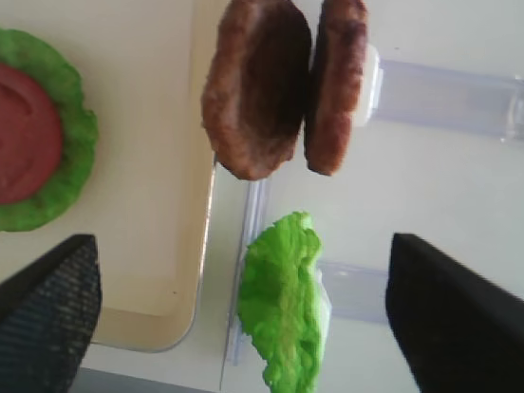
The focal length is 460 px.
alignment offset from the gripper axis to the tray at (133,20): Left by 6.4 cm; up by 4.9 cm.
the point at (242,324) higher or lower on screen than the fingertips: Lower.
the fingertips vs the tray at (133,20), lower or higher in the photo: Lower.
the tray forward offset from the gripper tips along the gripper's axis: 18.1 cm.
